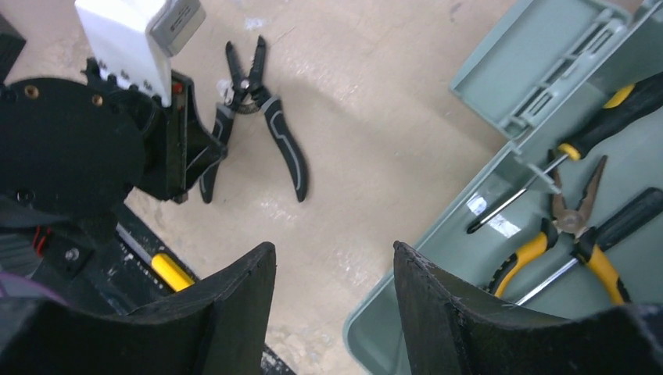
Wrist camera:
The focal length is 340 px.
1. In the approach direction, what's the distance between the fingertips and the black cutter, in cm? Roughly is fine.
23 cm
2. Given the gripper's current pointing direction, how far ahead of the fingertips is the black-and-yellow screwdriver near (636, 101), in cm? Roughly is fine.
13 cm
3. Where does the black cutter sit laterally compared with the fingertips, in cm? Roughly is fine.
left: 9 cm
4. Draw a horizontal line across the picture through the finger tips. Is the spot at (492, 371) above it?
no
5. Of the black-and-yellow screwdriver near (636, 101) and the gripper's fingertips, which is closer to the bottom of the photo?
the gripper's fingertips
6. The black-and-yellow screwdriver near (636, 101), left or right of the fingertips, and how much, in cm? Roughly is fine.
right: 22 cm
